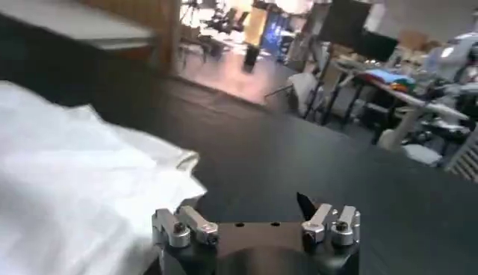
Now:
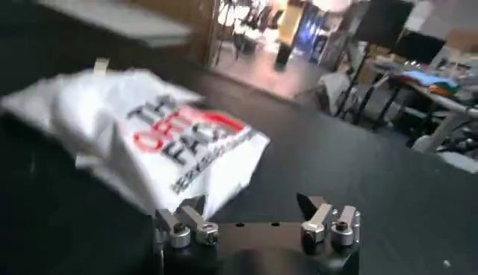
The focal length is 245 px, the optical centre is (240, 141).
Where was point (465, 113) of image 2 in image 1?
[424, 108]
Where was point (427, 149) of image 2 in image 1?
[393, 142]
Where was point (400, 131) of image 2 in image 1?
[366, 127]
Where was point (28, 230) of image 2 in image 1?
out of view
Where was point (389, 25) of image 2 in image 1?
[350, 25]
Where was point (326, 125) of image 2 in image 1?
[300, 128]
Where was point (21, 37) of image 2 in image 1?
out of view
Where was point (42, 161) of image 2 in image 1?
out of view
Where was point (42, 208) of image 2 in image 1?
out of view
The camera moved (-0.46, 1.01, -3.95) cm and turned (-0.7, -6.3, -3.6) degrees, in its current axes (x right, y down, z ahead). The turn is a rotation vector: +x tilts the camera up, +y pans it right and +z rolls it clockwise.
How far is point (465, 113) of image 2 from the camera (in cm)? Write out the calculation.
Match in image 1: (424, 108)
Lens distortion: small
Without the rotation = (424, 108) rotated by (0.7, 6.3, 3.6) degrees = (473, 115)
Parallax in x = 473 - 465 = 8 px, too small to triangulate
Depth ≈ 125.1 cm
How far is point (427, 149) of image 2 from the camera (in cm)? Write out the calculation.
Match in image 1: (393, 142)
Lens distortion: small
Without the rotation = (393, 142) rotated by (0.7, 6.3, 3.6) degrees = (433, 150)
Parallax in x = 433 - 427 = 6 px, too small to triangulate
Depth ≈ 151.1 cm
